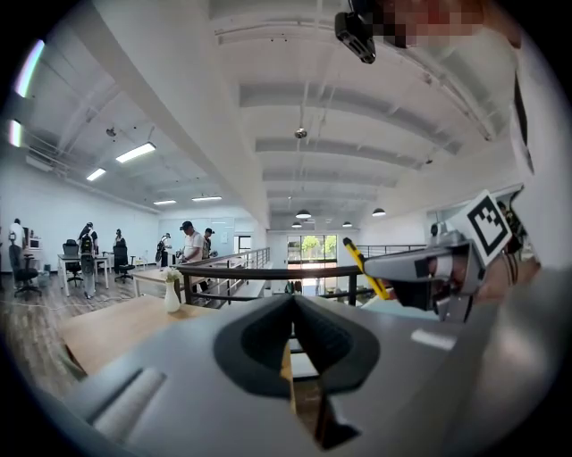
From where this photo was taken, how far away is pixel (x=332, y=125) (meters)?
about 2.613 meters

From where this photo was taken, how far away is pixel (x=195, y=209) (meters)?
about 5.169 meters

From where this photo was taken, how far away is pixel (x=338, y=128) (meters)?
about 2.706 meters

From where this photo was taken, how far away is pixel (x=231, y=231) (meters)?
about 5.341 meters

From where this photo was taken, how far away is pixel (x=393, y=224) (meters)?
about 5.170 meters

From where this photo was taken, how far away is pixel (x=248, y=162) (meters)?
about 2.931 meters

